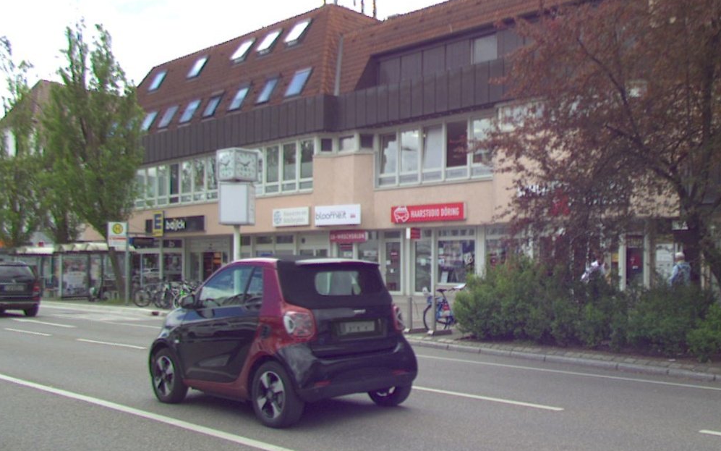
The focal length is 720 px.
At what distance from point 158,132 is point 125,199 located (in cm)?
889

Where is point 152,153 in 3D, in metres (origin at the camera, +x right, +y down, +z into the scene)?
(-11.10, -3.75, 40.79)

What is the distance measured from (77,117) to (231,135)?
658cm

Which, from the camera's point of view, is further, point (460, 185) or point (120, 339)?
point (460, 185)

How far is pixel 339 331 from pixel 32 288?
19.9m

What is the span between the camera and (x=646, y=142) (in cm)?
1171

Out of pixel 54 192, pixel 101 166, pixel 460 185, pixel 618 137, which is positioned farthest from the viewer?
pixel 54 192

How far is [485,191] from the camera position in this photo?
25.8m

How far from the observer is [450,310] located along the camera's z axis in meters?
6.16

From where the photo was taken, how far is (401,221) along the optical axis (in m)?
28.6

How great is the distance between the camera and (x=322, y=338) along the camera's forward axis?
19.0ft

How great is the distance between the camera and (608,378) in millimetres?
9644

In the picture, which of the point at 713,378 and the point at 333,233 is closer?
the point at 713,378

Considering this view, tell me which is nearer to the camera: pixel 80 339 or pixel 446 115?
pixel 80 339

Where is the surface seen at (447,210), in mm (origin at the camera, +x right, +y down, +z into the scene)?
(3278, -553, 26796)

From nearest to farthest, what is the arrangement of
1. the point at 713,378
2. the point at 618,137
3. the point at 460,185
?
the point at 713,378 < the point at 618,137 < the point at 460,185

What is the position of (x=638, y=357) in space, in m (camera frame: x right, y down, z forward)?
(4.43, 2.05, 11.02)

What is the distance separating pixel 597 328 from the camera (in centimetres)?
1197

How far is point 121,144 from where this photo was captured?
3490 cm

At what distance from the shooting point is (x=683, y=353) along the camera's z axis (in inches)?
430

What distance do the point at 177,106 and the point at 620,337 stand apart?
33.0 m

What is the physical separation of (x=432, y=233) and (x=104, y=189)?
14.6 metres

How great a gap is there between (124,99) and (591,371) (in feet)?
93.9
